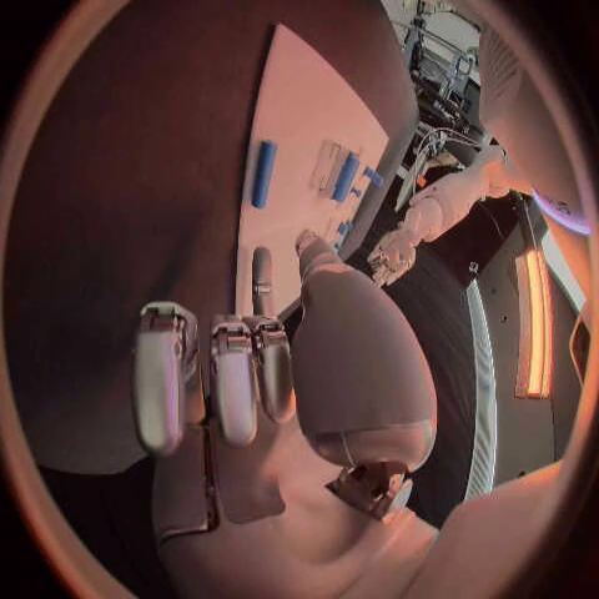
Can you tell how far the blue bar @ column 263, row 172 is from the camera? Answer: 5.0 inches
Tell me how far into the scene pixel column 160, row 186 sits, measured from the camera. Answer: 3.2 inches
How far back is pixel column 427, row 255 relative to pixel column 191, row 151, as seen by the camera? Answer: 71.6 inches
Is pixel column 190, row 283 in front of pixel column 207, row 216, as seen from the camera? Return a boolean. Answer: false
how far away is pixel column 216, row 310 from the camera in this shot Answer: 8.3 inches
